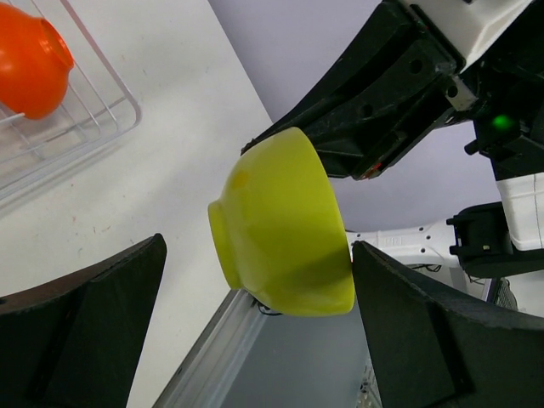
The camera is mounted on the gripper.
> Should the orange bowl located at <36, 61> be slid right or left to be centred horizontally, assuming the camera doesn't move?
Right.
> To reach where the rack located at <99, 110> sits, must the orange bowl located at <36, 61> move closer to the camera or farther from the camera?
Farther.
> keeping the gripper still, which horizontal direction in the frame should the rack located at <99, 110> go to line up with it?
Right.
